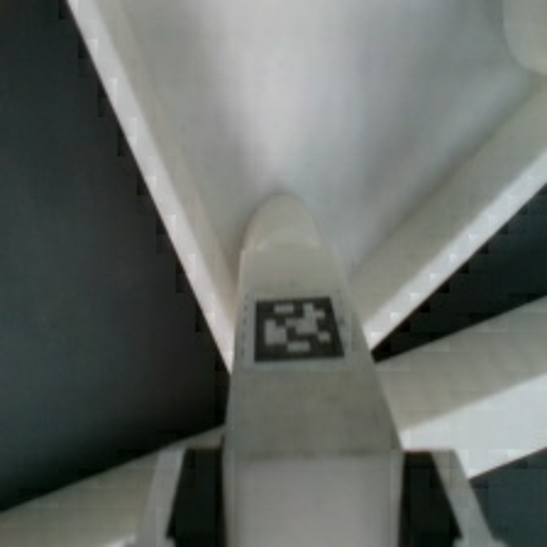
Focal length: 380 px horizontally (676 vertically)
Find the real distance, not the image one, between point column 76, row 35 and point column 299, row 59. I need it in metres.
0.081 m
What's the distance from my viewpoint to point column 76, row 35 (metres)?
0.141 m
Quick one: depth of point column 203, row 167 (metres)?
0.150 m
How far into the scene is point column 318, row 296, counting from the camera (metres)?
0.091 m
